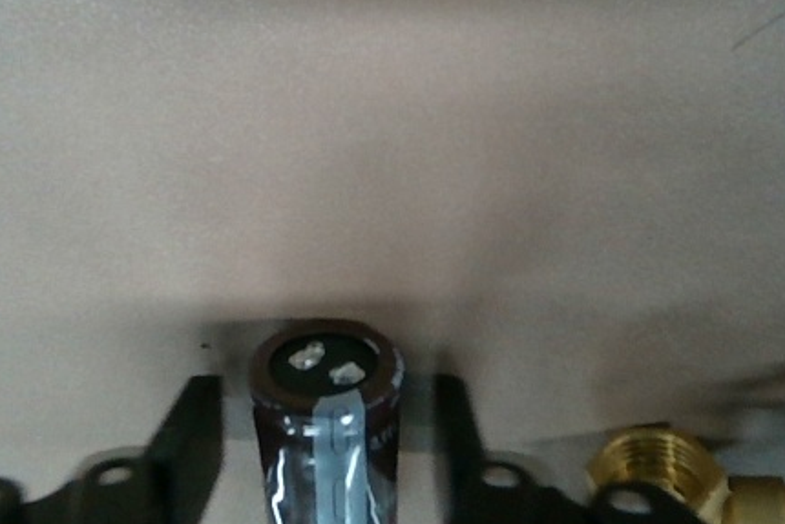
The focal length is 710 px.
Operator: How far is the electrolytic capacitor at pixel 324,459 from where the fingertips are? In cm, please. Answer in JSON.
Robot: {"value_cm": 3.7}
